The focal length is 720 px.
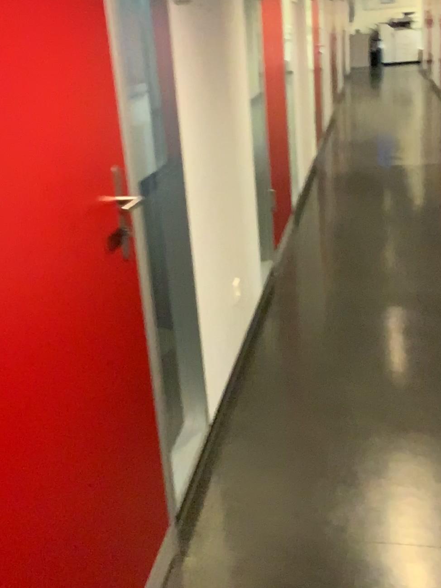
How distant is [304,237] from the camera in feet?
15.8

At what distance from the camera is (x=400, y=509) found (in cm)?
223

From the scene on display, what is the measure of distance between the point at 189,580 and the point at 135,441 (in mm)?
502

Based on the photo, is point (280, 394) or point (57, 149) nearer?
point (57, 149)

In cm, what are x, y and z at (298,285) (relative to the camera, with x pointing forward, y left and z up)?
(399, -43, 5)

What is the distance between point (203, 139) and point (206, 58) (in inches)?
12.0

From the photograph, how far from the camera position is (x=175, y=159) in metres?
2.18

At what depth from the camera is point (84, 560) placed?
1465mm

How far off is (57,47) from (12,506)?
804mm

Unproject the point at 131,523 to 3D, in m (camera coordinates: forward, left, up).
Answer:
(1.74, 0.21, -0.53)

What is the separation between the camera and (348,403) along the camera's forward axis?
281cm

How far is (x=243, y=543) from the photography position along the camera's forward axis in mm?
2139

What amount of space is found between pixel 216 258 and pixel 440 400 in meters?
1.01

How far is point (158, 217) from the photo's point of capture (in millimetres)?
2046

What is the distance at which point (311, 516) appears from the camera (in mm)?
2225

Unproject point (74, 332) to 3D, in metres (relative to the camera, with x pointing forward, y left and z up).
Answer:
(1.40, 0.28, -0.07)

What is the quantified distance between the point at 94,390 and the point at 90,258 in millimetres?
272

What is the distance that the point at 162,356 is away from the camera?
2007 millimetres

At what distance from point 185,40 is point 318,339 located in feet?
5.24
